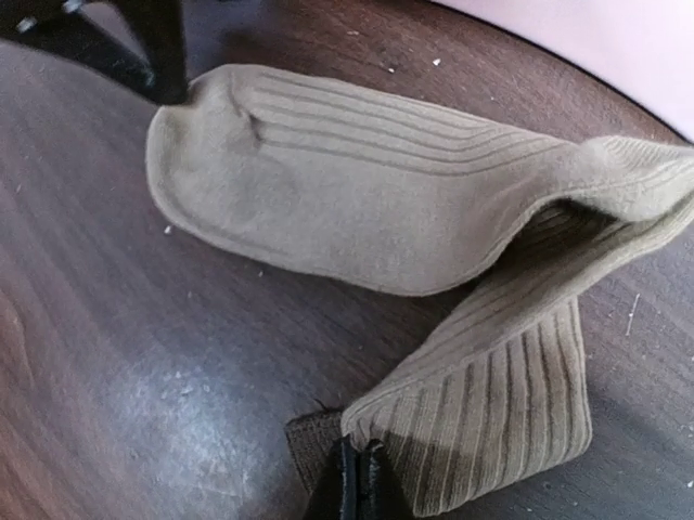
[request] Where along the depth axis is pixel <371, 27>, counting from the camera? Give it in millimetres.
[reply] 145 millimetres
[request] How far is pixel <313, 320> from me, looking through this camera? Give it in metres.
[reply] 0.108 metres
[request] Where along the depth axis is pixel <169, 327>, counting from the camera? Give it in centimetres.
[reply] 10.5 centimetres
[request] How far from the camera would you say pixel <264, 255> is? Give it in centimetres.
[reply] 10.6 centimetres
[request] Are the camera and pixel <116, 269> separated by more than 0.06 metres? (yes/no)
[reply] yes
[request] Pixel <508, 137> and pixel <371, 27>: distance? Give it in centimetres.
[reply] 8.1 centimetres
